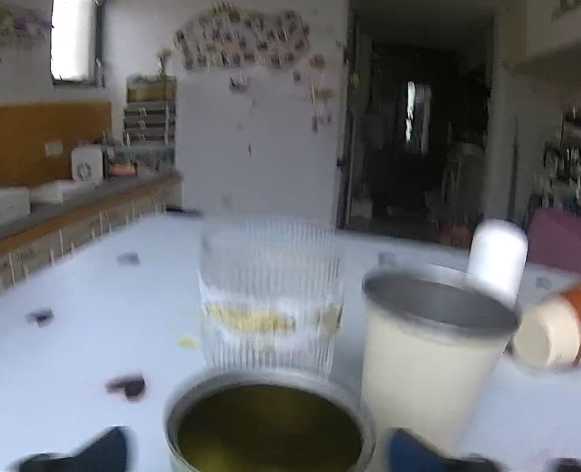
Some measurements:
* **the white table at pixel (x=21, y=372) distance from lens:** 27 cm.
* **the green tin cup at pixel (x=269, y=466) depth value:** 16 cm.
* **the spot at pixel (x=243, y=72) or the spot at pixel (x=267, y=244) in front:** The spot at pixel (x=267, y=244).
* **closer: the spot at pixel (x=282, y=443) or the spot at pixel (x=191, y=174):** The spot at pixel (x=282, y=443).
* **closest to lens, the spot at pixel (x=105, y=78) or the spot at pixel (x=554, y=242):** The spot at pixel (x=554, y=242).
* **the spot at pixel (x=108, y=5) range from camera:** 274 cm.
